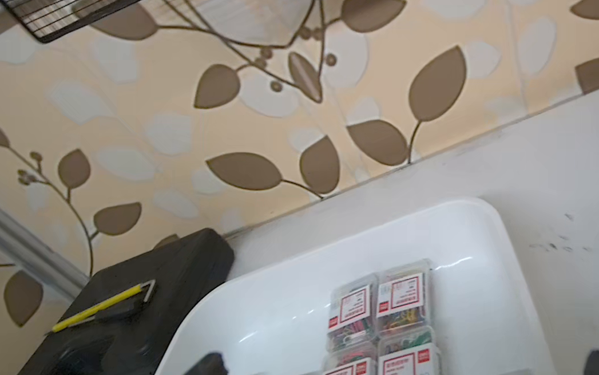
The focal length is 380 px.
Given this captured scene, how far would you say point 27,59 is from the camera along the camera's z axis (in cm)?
63.7

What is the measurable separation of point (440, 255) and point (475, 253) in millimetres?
36

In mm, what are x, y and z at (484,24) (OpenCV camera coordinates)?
(243, -201, 452)

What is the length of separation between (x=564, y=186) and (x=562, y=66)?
198mm

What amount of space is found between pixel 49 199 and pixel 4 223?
0.325ft

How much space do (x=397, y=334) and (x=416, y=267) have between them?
0.072m

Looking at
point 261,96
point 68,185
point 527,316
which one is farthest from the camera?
point 68,185

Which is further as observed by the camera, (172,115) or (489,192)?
(172,115)

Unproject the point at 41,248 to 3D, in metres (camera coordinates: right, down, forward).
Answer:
(-0.450, 0.098, 0.866)

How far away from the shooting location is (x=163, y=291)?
0.581m

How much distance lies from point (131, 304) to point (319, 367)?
0.279 meters

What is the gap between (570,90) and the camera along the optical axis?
0.467 m

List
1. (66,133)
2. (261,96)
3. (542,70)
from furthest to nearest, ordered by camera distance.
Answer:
1. (66,133)
2. (261,96)
3. (542,70)

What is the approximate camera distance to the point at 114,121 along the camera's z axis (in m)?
0.668

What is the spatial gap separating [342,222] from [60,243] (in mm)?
570

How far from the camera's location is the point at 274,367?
0.446m

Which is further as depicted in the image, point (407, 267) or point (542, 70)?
point (542, 70)

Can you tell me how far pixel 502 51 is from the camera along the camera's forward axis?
465 mm

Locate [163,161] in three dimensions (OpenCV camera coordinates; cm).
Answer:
(-20.4, -4.2, 69.5)

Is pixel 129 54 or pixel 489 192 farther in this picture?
pixel 129 54

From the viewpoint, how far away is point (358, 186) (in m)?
0.637

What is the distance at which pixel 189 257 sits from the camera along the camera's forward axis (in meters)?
0.605

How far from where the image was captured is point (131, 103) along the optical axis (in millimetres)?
643
